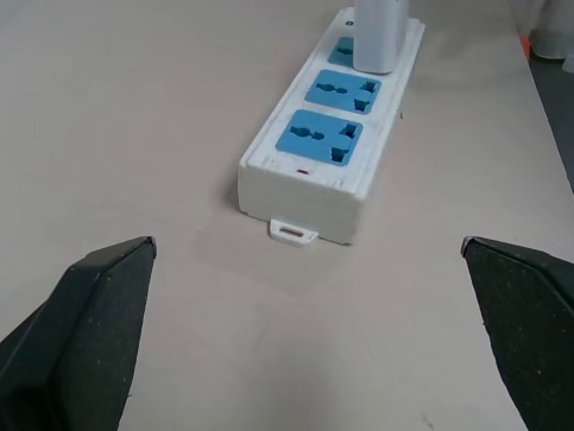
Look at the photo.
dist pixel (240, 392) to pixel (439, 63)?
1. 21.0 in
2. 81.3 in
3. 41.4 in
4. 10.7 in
4. 10.7 in
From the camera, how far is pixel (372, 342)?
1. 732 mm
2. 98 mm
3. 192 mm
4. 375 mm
3. 192 mm
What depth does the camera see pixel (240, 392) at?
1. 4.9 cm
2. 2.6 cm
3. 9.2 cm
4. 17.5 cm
4. 17.5 cm
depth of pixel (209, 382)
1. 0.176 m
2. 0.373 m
1. 0.176 m
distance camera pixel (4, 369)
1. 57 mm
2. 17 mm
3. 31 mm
1. 57 mm
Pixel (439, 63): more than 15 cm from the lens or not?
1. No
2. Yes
2. Yes
